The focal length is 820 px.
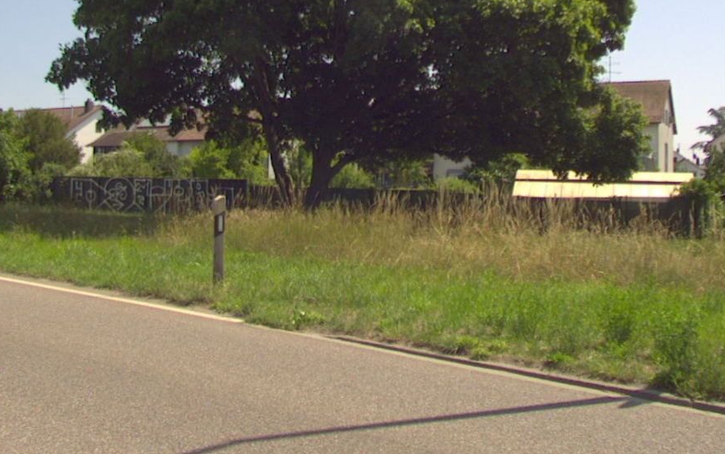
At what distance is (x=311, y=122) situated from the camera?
23.8 metres

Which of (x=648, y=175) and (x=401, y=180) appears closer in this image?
(x=648, y=175)

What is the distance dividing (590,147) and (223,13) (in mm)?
12420

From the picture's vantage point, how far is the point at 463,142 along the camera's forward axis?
27307 mm

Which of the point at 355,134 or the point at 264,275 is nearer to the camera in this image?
the point at 264,275

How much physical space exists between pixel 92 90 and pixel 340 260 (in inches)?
641

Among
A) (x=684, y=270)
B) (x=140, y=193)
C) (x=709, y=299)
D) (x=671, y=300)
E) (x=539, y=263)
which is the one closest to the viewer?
(x=709, y=299)

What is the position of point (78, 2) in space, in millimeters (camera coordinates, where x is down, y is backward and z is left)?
(-7639, -27682, 9945)

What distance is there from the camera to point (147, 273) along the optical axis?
10.5 meters

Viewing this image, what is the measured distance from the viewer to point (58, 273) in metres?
11.3

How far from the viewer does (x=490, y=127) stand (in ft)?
88.9

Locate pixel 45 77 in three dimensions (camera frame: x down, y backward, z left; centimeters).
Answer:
(-463, -2534, 1013)

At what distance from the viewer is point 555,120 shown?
83.3 ft

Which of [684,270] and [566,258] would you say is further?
[566,258]

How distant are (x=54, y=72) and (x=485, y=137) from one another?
14.0 m

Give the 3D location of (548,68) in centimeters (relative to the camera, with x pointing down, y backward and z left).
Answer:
(-368, -1970, -444)

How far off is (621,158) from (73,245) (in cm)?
1779

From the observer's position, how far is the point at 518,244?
35.7ft

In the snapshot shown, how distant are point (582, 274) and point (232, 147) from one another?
25523 mm

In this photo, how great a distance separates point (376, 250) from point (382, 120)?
16562 millimetres

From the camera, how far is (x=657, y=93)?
208ft

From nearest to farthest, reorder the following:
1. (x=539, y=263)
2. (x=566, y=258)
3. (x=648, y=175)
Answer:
(x=566, y=258) < (x=539, y=263) < (x=648, y=175)

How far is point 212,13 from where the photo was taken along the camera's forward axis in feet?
63.9
